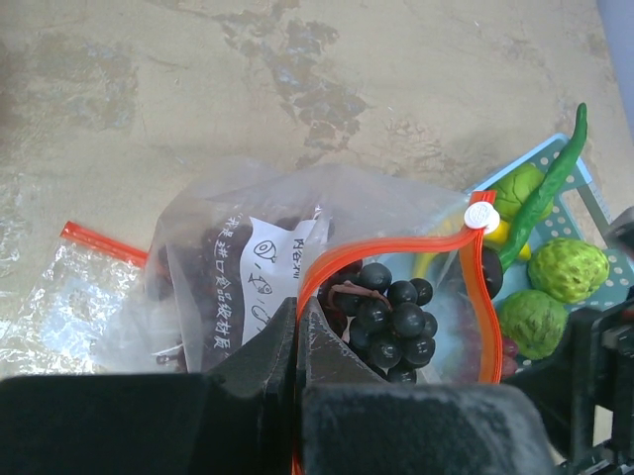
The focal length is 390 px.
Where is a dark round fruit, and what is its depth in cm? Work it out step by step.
Position in the image: (374, 276)
Endpoints: (360, 272), (390, 280)
Apparent size = sqrt((390 - 360)^2 + (280 - 272)^2) = 31 px
Physical size ≈ 1.8 cm
Depth = focal length * physical size / apparent size = 390 * 1.8 / 31 = 22.6 cm
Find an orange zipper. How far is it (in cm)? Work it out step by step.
Position in the image: (73, 232)
Endpoints: (64, 228), (144, 261)
Apparent size = sqrt((144 - 64)^2 + (261 - 228)^2) = 87 px
Physical size ≈ 6.3 cm
Depth = focal length * physical size / apparent size = 390 * 6.3 / 87 = 28.2 cm
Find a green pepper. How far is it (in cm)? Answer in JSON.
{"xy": [529, 215], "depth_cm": 39.7}
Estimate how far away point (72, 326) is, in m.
0.282
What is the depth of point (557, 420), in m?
0.250
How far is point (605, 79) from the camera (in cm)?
60.1
